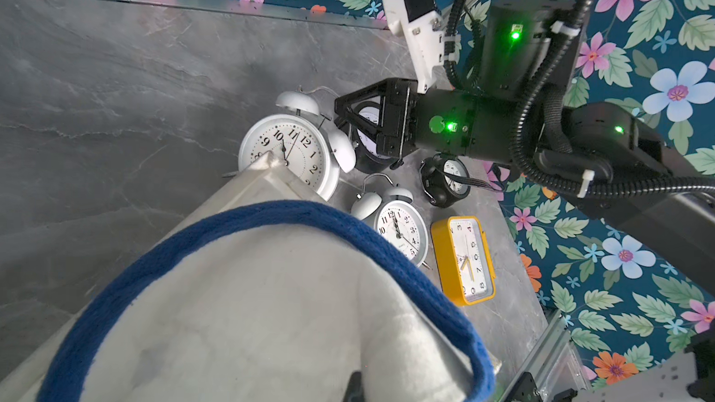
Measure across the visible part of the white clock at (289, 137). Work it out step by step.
Physical size ≈ 11.1 cm
Edge pixels: (253, 125), (354, 160)
Size in the image = √((354 - 253)² + (160 - 125)²) = 107 px
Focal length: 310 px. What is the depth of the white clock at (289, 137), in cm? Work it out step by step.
Depth = focal length × physical size / size in the image = 310 × 11.1 / 107 = 32.2 cm
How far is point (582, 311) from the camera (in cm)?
70.8
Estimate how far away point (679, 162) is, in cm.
23.7
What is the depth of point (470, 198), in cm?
66.2
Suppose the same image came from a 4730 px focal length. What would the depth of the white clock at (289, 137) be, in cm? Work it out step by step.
Depth = focal length × physical size / size in the image = 4730 × 11.1 / 107 = 490.7 cm
